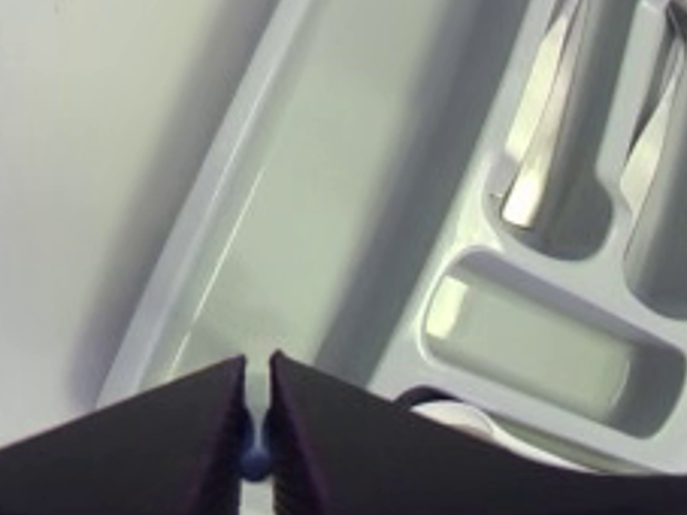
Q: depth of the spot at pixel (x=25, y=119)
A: 245mm from the camera.
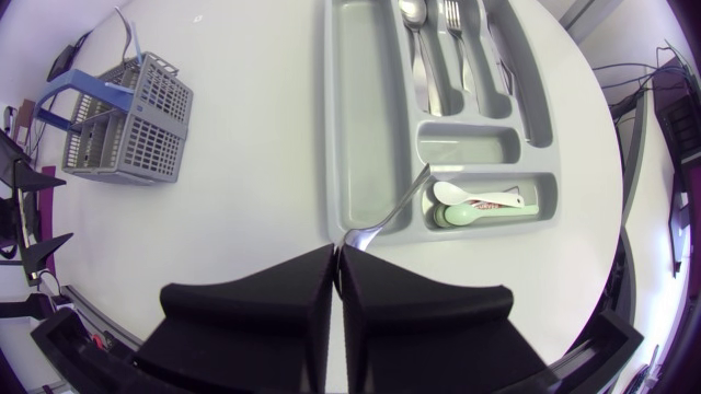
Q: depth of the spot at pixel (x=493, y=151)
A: 255mm from the camera.
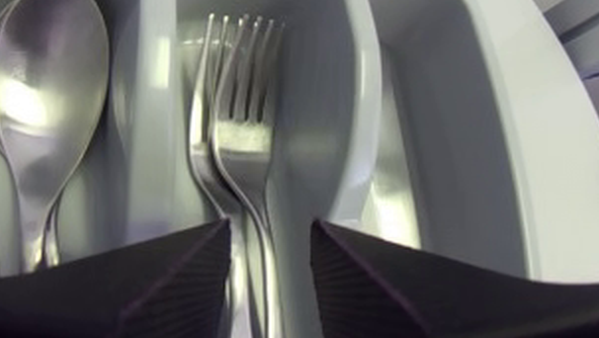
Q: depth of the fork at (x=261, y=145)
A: 163mm from the camera.
